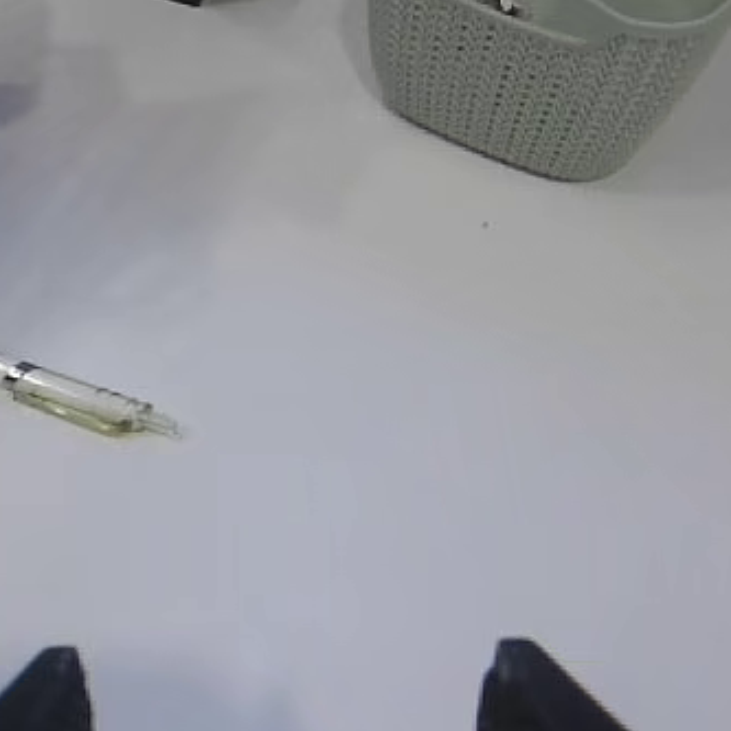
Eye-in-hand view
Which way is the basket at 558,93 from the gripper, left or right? right
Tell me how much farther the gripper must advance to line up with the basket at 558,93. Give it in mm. 356
